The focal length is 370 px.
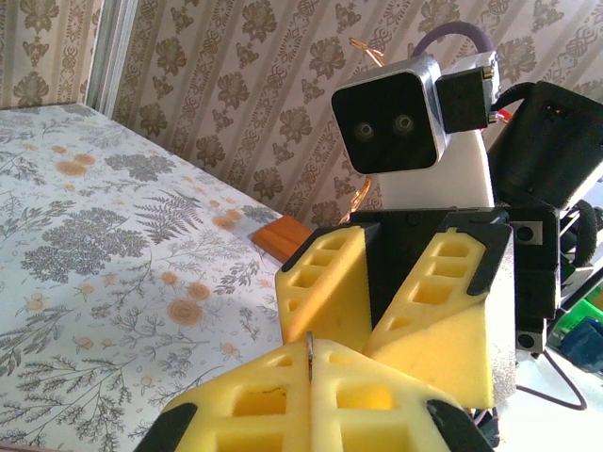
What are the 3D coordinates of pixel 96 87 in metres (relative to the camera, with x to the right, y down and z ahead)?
(-0.427, -0.286, 0.746)

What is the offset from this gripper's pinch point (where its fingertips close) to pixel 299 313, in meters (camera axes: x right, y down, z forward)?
(-0.004, -0.006, 0.027)

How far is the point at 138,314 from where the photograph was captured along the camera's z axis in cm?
38.9

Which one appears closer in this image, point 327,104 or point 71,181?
point 71,181

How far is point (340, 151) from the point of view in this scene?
71.7cm

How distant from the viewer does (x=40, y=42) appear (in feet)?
1.98

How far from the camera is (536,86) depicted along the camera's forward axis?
0.19m

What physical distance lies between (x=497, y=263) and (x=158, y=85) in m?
0.79

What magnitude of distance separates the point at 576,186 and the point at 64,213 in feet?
1.72

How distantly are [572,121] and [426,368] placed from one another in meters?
0.16

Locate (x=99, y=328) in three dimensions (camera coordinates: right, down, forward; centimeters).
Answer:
(-20.1, 9.9, 35.5)

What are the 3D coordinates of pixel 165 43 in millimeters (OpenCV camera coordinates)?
(-273, -359, 714)

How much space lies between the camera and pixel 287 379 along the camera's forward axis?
72mm

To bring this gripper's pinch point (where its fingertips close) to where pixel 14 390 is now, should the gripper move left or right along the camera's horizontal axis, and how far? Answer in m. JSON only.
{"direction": "left", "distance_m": 0.226}

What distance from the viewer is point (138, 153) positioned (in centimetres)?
67.4

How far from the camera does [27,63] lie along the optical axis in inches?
23.68

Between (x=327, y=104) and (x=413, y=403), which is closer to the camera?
(x=413, y=403)

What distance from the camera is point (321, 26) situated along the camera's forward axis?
2.112 ft

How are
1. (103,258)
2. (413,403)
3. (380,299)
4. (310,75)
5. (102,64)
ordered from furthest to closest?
1. (102,64)
2. (310,75)
3. (103,258)
4. (380,299)
5. (413,403)

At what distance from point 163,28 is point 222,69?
0.455 ft

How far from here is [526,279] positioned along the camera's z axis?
0.506ft

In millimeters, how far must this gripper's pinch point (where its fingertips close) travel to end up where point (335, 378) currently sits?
23

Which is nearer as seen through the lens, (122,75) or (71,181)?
(71,181)

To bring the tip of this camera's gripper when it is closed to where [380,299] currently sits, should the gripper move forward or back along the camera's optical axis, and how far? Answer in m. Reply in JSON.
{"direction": "forward", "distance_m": 0.076}

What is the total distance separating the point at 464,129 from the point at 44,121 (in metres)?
0.70

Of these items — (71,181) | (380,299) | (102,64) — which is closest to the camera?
(380,299)

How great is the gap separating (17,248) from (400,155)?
420mm
